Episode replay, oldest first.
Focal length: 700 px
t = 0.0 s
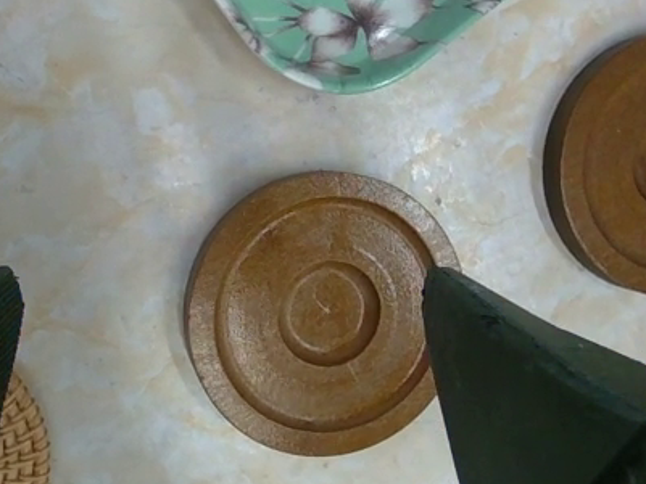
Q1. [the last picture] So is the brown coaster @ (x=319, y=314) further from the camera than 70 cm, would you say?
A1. No.

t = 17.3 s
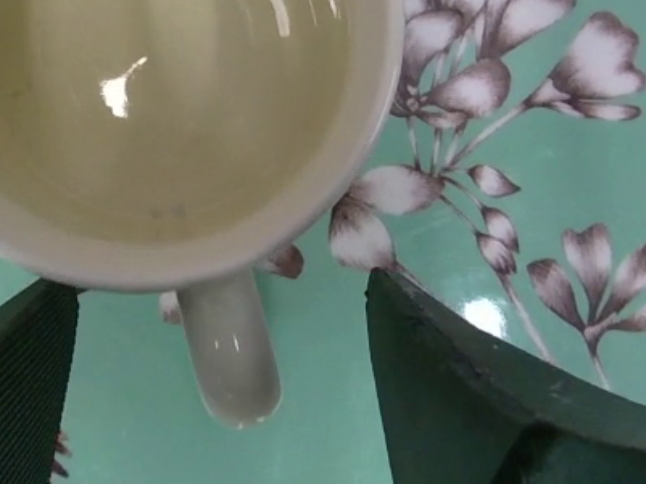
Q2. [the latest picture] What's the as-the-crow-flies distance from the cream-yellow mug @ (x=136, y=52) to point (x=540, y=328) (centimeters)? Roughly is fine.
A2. Around 14 cm.

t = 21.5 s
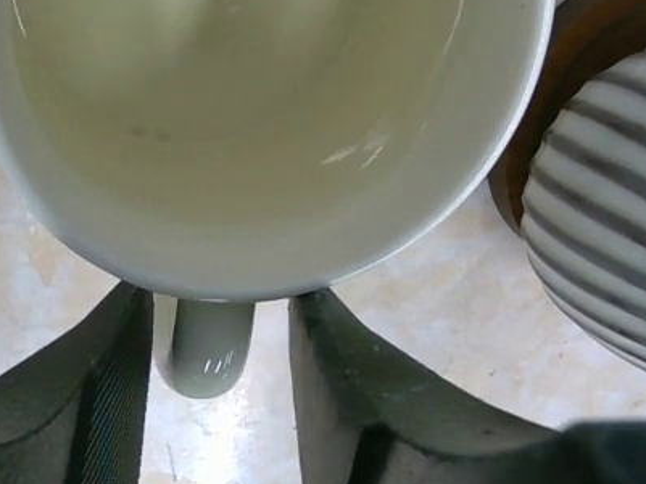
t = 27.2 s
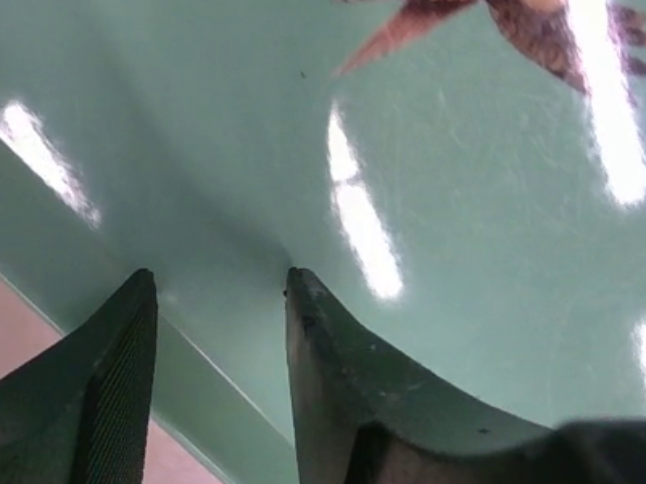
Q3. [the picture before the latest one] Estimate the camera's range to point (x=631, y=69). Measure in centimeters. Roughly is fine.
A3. Around 20 cm.

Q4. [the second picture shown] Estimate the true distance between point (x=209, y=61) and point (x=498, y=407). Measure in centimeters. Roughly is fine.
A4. Around 9 cm.

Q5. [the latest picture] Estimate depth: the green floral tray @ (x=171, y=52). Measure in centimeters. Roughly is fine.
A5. Around 13 cm.

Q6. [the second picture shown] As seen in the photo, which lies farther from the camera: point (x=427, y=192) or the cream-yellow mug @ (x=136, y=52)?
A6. Point (x=427, y=192).

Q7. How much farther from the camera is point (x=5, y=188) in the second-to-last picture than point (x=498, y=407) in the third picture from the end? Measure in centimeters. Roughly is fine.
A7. 11 cm.

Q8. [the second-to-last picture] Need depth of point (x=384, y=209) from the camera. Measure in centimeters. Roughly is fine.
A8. Around 13 cm.

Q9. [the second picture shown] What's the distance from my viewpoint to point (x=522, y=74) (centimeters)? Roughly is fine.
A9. Around 21 cm.

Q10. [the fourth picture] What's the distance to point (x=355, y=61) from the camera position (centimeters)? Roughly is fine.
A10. Around 14 cm.

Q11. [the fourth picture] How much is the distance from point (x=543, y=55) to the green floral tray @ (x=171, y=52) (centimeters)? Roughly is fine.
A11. Around 7 cm.

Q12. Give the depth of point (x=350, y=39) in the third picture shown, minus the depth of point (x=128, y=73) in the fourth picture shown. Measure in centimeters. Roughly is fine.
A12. 4 cm.

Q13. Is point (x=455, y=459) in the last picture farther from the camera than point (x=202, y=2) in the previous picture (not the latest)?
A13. No.

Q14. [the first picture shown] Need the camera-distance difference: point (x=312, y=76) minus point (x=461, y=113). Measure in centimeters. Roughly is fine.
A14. Around -4 cm.

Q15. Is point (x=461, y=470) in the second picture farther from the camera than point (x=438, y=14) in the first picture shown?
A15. No.

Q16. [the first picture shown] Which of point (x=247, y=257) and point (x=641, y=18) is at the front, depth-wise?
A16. Point (x=247, y=257).

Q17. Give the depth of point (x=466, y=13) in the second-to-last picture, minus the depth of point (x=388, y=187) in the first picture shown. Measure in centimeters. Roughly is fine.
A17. -15 cm.

